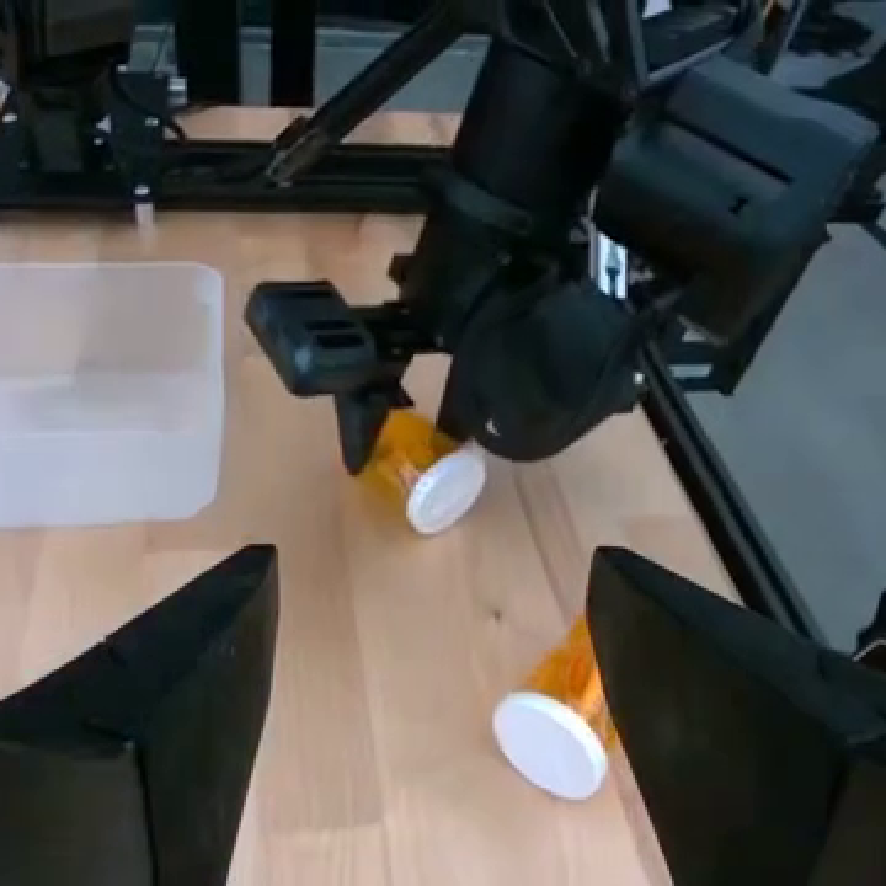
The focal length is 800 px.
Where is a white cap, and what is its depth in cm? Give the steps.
Pixel: (547, 742)
Opposite edges: (504, 698), (595, 789)
Apparent size = √((595 − 504)² + (789 − 698)²) = 129 px
True size ≈ 4.5 cm
Distance from the camera = focal length × true size ÷ apparent size = 800 × 4.5 ÷ 129 = 27.9 cm
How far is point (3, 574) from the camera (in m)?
0.354
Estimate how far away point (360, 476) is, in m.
0.403
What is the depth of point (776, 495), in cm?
161.3
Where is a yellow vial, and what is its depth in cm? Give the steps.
Pixel: (422, 471)
Opposite edges: (401, 509), (444, 437)
Apparent size = √((444 − 401)² + (509 − 437)²) = 84 px
True size ≈ 3.9 cm
Distance from the camera = focal length × true size ÷ apparent size = 800 × 3.9 ÷ 84 = 37.1 cm
